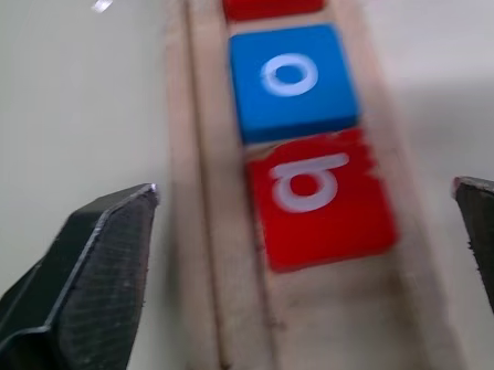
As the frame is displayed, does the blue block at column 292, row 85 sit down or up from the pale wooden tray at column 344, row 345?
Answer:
up
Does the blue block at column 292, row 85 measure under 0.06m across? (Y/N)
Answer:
Y
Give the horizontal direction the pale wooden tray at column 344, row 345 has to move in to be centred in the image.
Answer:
left
